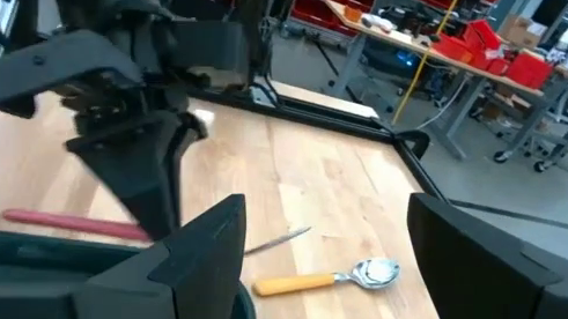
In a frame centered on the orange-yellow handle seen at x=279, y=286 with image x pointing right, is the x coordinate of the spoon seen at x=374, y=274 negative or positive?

positive

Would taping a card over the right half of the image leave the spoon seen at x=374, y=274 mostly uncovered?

no

